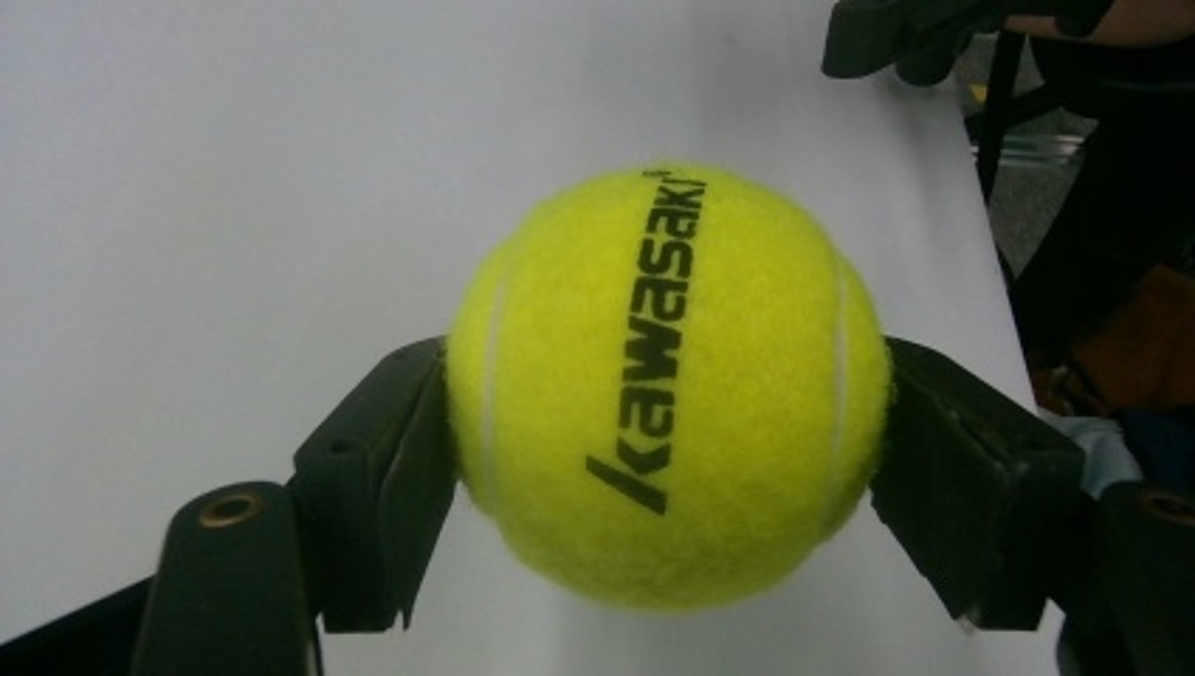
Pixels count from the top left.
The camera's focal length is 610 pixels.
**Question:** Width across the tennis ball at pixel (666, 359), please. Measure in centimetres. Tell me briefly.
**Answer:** About 5.0 cm, judging by the image.

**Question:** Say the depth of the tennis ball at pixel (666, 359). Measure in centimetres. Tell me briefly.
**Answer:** Around 5.8 cm.

